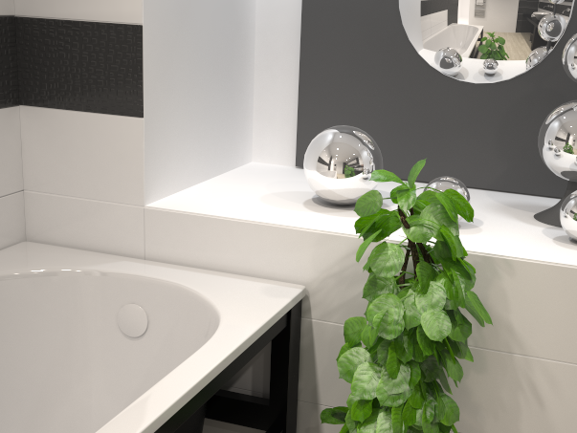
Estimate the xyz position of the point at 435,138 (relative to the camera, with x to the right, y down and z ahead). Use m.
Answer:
(0.55, -0.29, 3.14)

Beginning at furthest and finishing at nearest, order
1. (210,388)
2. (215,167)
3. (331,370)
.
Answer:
(215,167) > (331,370) > (210,388)

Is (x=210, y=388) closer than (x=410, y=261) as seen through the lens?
Yes

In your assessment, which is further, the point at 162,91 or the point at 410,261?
the point at 162,91

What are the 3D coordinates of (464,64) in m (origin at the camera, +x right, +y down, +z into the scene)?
(0.63, -0.55, 3.02)

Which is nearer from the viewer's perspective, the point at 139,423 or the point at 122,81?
the point at 139,423

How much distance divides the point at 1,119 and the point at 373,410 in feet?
4.85

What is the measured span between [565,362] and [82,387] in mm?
1461

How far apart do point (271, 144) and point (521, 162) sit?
0.99 m

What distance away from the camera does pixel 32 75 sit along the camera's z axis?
274cm

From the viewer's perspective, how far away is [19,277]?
8.49 feet

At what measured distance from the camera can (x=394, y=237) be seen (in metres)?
2.46

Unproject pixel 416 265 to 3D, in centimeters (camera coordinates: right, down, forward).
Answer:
(34, 13, 221)

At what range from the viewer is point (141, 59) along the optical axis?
2.59 m

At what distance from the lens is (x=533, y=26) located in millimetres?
2901

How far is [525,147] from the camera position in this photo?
303 cm

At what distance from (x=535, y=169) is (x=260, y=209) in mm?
1045

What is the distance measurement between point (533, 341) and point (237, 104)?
1498 millimetres

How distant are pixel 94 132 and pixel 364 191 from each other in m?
0.87

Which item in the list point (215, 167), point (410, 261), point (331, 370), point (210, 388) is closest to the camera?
point (210, 388)

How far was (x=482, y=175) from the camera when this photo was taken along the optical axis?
311cm

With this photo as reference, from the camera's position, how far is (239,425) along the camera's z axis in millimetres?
2760

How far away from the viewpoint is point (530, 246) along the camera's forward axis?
2.42 metres
